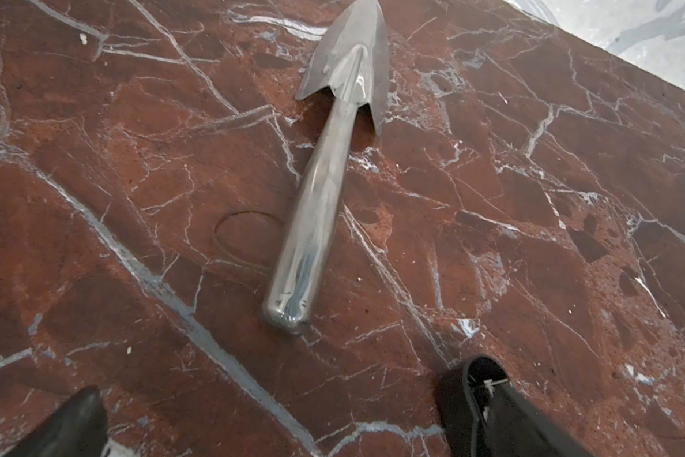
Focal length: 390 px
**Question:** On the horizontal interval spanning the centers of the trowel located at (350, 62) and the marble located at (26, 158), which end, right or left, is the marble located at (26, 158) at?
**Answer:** left

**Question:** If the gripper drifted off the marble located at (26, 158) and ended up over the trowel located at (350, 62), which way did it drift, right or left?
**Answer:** right

